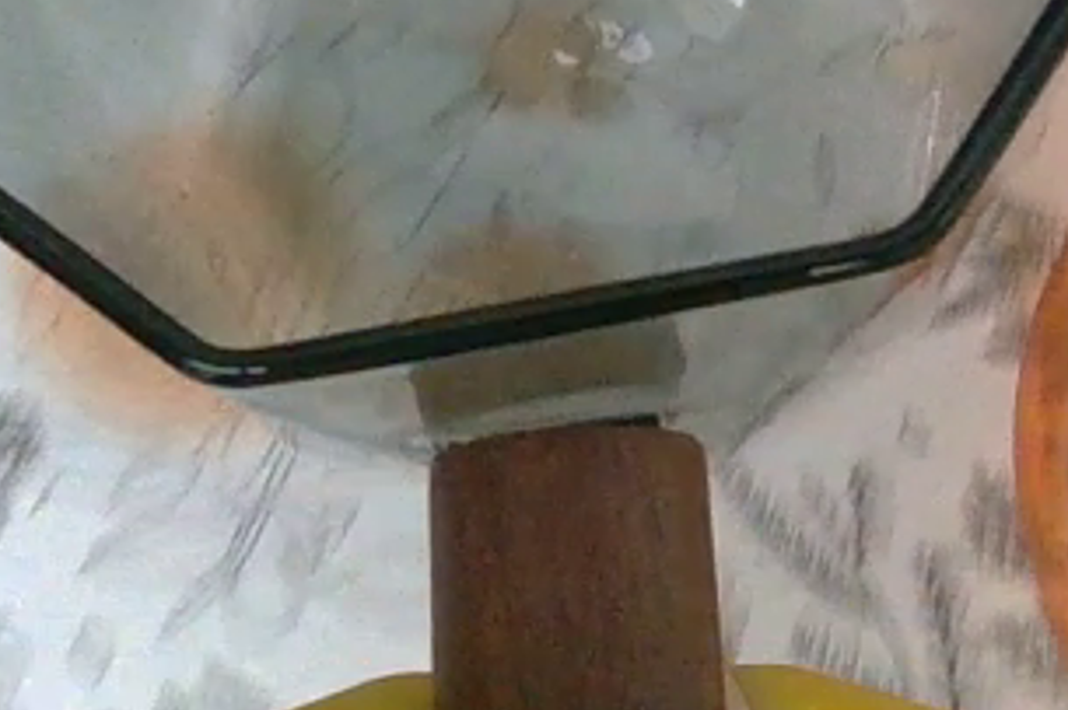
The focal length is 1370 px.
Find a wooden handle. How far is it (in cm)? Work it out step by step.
Pixel: (579, 634)
Edge pixels: (437, 691), (723, 673)
Size in pixels = sqrt((723 - 437)^2 + (691 - 673)^2) = 287 px
Real size: about 1.6 cm
Distance = focal length * real size / size in pixels = 1370 * 1.6 / 287 = 7.6 cm
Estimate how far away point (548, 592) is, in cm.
7.6
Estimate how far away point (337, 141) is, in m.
0.178
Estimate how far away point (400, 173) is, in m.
0.177
